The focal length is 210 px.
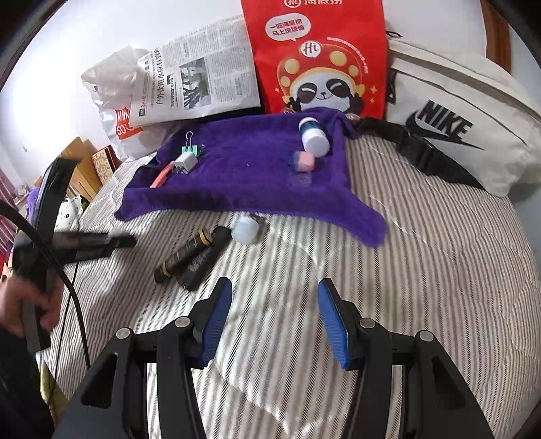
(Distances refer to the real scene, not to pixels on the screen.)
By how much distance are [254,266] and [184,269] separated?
7.4cm

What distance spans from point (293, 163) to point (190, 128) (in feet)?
0.902

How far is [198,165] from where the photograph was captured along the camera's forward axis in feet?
1.078

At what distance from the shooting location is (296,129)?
1.099 ft

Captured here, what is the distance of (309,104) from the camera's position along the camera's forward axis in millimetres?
319

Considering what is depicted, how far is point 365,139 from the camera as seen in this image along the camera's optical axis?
31.1cm

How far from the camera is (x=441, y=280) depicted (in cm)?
14.9

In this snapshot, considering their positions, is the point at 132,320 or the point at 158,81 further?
the point at 158,81

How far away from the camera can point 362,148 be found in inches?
11.69

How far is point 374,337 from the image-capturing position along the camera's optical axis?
2.57 inches

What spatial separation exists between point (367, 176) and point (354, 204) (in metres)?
0.100

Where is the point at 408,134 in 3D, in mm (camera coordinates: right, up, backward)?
(200, 142, -241)

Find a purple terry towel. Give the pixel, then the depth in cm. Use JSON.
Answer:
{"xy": [243, 176], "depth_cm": 28.3}

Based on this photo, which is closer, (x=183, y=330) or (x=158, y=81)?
(x=183, y=330)

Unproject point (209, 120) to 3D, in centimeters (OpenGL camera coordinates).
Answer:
(-13.6, 22.6, -37.6)

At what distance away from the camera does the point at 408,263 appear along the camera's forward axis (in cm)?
16.8

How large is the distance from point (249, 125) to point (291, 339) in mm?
356

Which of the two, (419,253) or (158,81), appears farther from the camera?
(158,81)

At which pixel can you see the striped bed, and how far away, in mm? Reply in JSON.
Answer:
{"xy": [423, 263], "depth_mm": 163}
